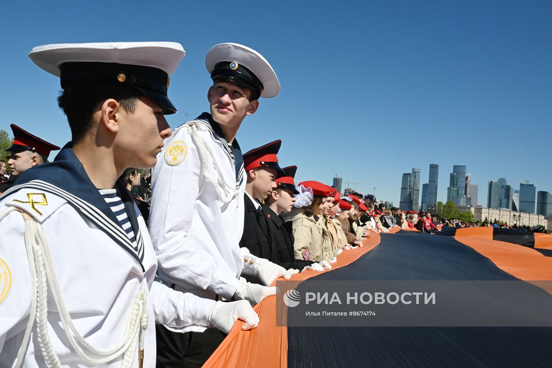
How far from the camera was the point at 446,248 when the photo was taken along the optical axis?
418 centimetres

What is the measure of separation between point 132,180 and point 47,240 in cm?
357

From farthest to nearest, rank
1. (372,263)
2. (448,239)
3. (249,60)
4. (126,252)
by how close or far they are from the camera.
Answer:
(448,239)
(372,263)
(249,60)
(126,252)

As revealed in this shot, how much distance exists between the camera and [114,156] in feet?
4.54

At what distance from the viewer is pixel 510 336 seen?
164cm

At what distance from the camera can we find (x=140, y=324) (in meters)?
1.38

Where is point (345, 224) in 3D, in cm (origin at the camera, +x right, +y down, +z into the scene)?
(170, 99, 916)

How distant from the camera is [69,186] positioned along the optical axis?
117cm

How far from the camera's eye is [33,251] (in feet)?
3.30

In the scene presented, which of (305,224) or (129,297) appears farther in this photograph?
(305,224)

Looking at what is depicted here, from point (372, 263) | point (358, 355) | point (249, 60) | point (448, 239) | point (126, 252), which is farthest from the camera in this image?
point (448, 239)

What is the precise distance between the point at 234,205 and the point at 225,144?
1.29ft

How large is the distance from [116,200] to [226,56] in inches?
59.4

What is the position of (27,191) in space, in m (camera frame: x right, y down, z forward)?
(-0.70, 0.02, 1.06)

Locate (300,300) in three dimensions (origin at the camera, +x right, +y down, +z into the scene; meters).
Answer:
(0.14, 0.67, 2.16)

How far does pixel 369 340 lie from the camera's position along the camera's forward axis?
5.37 feet

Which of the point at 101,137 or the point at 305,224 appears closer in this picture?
the point at 101,137

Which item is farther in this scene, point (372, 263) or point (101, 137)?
point (372, 263)

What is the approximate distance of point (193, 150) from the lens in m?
2.15

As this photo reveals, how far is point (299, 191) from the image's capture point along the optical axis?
5.62 m

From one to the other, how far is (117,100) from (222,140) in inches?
42.6

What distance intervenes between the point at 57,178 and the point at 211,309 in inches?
37.3

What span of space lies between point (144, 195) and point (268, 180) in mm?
3914
